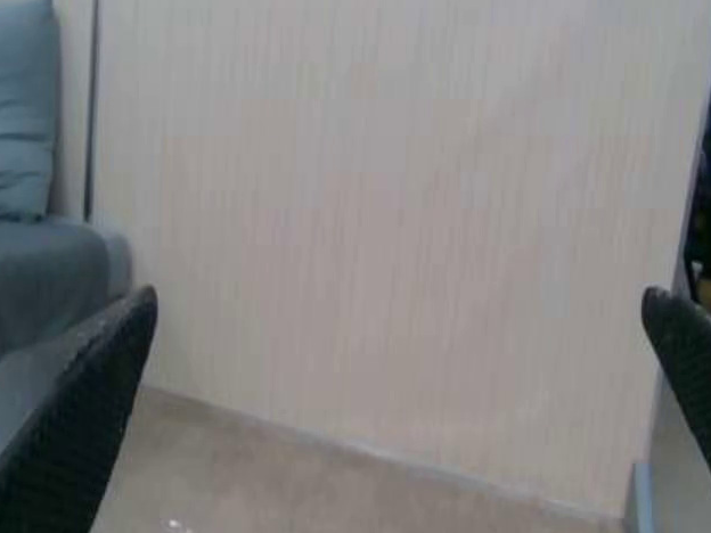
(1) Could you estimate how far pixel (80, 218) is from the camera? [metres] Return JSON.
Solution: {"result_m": 1.389}
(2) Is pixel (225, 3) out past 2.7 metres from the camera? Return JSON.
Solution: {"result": false}
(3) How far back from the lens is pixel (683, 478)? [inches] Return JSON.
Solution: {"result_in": 56.6}
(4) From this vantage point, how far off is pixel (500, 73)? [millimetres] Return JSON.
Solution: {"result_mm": 1127}
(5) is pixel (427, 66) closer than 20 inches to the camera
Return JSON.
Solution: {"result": false}
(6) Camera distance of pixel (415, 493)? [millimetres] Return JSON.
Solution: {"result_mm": 1153}
